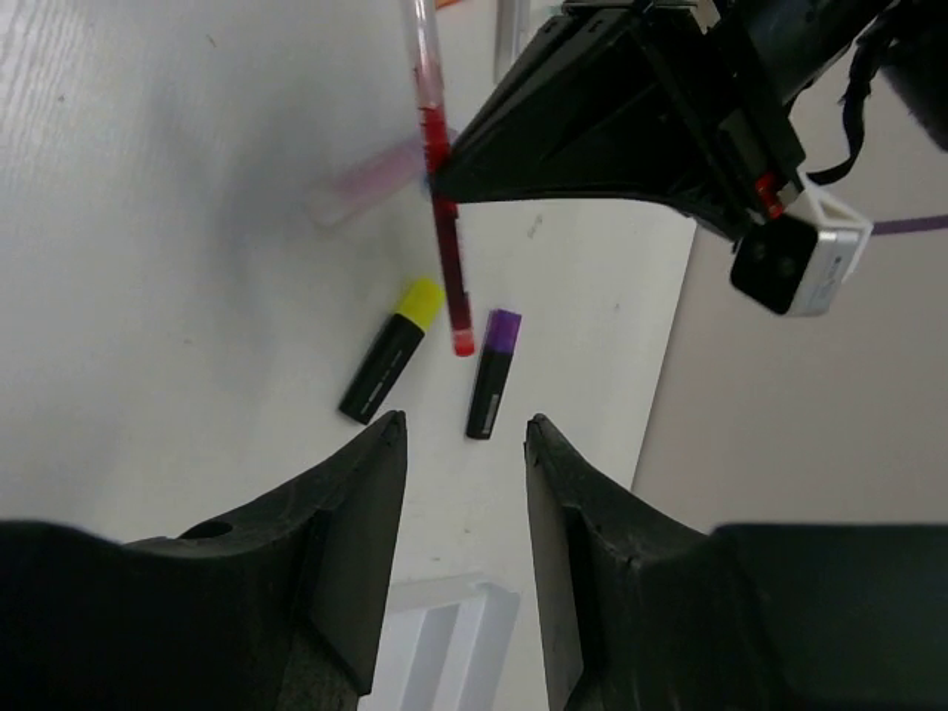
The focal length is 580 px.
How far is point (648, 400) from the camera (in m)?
0.706
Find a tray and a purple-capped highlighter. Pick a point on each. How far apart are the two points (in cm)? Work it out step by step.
Tray: pixel (445, 640), depth ≈ 45.0 cm
Purple-capped highlighter: pixel (492, 374), depth ≈ 45.9 cm
Difference in the image plane ≈ 21.1 cm
Depth difference = 45.9 − 45.0 = 0.9 cm
Total distance = √(difference in the image plane² + depth difference²) = √(21.1² + 0.9²) = 21.1 cm
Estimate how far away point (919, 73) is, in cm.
21.0
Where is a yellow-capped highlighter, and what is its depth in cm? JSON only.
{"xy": [388, 353], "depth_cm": 37.5}
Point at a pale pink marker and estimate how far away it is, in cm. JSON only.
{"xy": [363, 185], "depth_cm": 34.3}
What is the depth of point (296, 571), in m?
0.067
